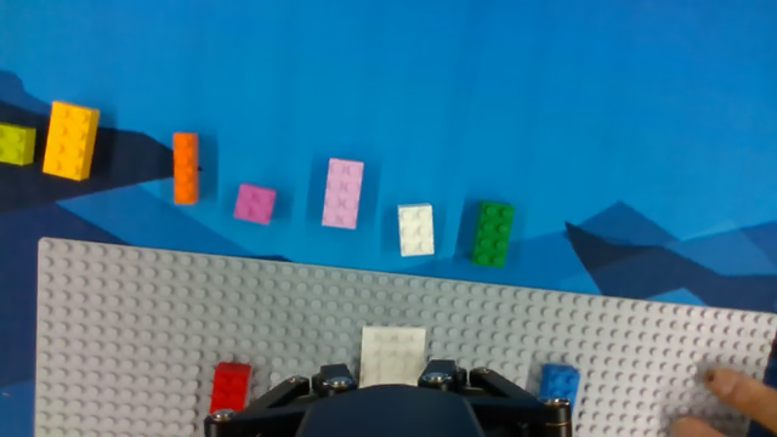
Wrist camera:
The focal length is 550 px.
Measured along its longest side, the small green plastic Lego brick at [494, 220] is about 3 cm.
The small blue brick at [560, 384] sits 28 cm from the camera.
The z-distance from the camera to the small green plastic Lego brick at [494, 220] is 27 cm.
